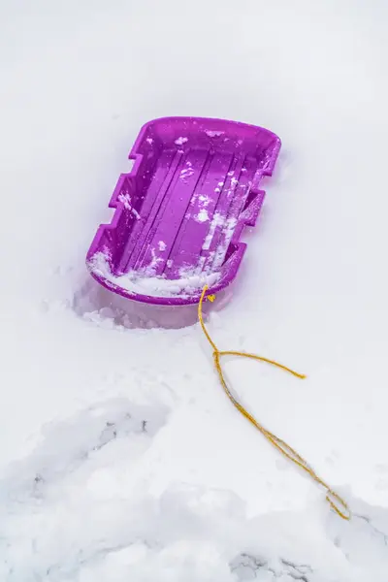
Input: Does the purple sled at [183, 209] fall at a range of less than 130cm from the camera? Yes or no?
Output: No.
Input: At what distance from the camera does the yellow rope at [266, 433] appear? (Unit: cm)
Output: 231.8cm.
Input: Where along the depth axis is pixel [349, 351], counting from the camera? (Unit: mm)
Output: 2454mm.
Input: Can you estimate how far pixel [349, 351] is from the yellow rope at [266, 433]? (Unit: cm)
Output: 35.4cm.
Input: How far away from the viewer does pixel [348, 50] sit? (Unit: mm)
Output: 3196mm.
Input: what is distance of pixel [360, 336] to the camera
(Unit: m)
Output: 2.485m.
